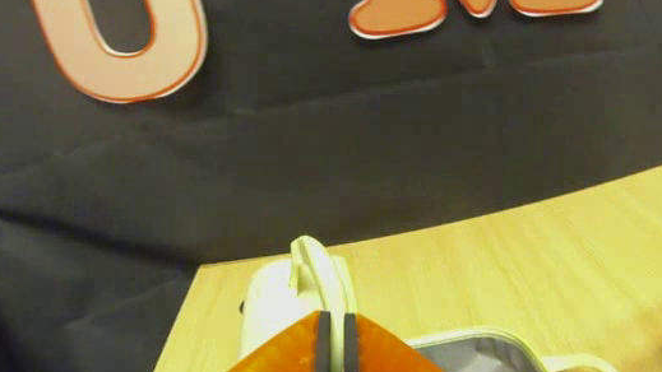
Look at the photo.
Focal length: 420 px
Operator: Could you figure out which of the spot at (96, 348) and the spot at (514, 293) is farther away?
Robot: The spot at (96, 348) is farther.
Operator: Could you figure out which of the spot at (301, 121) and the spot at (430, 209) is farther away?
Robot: The spot at (430, 209) is farther.
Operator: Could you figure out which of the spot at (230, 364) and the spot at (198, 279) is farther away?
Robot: The spot at (198, 279) is farther.
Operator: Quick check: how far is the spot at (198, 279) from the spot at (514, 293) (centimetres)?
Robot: 60.8 cm or so.
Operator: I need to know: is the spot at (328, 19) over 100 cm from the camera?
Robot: no
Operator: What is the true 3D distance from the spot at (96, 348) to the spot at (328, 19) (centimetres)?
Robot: I get 89.7 cm.
